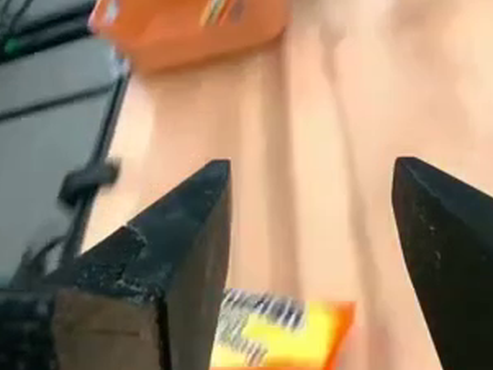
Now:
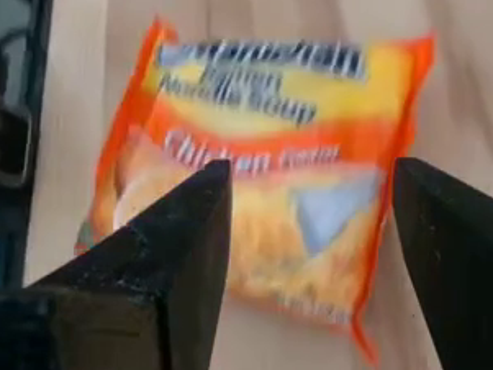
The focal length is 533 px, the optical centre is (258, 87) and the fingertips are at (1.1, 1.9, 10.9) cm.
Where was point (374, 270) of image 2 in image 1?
out of view
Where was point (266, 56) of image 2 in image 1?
[237, 302]
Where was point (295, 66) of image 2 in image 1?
[256, 314]
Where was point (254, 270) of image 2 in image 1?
out of view
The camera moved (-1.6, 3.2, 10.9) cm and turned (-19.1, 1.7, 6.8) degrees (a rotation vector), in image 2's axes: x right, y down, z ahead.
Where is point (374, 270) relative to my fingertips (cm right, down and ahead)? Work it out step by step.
Match in image 1: out of view, so can't triangulate
Depth ≈ 20.2 cm
Right of the camera = (x - centre x) · depth / focal length = (374 - 258) · 20.2 / 533 = 4.4 cm
Down from the camera = (y - centre y) · depth / focal length = (270 - 87) · 20.2 / 533 = 6.9 cm
Offset = (right, down, depth) - fingertips = (4.4, 6.9, 20.2) - (1.1, 1.9, 10.9) = (3.3, 5.0, 9.3) cm
Would the fingertips close on that exact spot? no
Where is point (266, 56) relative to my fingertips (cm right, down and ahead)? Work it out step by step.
Match in image 1: (237, 302)
Lens distortion: small
Corrected for the turn = (237, 302) rotated by (19.1, -1.7, -6.8) degrees = (237, 116)
Shift in y = 116 - 56 = 60 px
Pixels from centre = 116 - 87 = 29 px
Depth = (focal length · move down - pixels from centre · move ahead) / shift = (533 · 3.2 - 29 · 10.9) / 60 = (1705.6 - 316.1) / 60 = 1389.5 / 60 = 23.2 cm
Right of the camera = (x - centre x) · depth / focal length = (266 - 258) · 23.2 / 533 = 0.3 cm
Down from the camera = (y - centre y) · depth / focal length = (56 - 87) · 23.2 / 533 = -1.3 cm
Offset = (right, down, depth) - fingertips = (0.3, -1.3, 23.2) - (1.1, 1.9, 10.9) = (-0.8, -3.2, 12.3) cm
Would the fingertips close on that exact spot? no
